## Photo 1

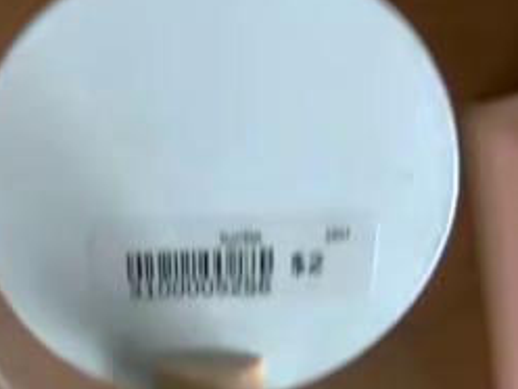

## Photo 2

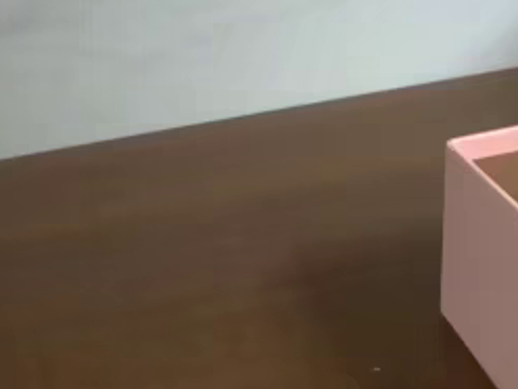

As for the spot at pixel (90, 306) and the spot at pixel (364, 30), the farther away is the spot at pixel (364, 30).
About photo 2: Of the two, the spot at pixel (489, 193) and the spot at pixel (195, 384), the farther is the spot at pixel (195, 384).
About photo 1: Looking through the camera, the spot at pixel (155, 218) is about 7.6 centimetres away.
